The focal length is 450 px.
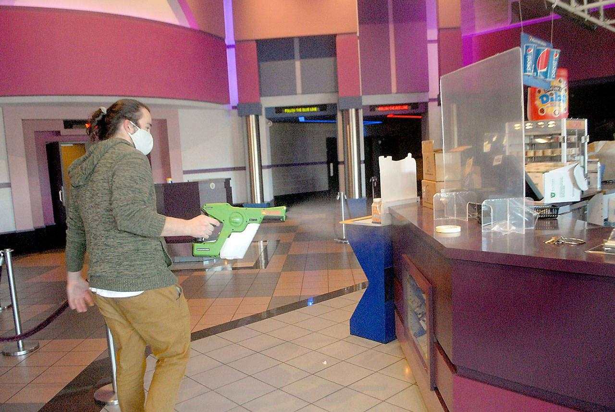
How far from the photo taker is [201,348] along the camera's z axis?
3584 millimetres

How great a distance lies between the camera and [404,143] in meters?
16.3

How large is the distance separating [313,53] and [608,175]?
23.1 ft

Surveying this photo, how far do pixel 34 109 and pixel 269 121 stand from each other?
5.28 meters

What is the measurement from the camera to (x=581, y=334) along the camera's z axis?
1503 mm

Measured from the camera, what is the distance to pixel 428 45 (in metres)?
10.9

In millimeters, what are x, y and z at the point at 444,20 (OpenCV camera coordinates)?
(3085, -4174, 10141)

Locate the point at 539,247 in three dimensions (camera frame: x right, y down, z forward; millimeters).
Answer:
(919, 164, 1782)

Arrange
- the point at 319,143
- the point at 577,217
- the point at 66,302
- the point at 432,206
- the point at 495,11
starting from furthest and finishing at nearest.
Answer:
the point at 319,143 > the point at 495,11 > the point at 577,217 > the point at 432,206 > the point at 66,302

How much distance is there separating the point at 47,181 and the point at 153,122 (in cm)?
247

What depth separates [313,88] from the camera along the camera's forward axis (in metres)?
11.1

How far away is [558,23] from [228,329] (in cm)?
923

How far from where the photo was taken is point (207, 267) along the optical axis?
21.3 ft

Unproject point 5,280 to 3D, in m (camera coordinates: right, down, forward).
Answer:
(-4.21, 1.03, 6.25)

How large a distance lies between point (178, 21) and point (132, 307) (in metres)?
8.34

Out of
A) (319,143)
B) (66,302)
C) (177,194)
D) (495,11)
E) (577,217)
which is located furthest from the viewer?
(319,143)

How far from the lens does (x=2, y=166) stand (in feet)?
27.0

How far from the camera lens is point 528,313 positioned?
1656 mm

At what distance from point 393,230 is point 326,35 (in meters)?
7.97

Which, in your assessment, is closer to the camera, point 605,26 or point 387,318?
point 387,318

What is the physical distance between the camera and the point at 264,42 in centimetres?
1069

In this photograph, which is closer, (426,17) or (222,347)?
(222,347)

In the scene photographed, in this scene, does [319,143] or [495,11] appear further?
[319,143]
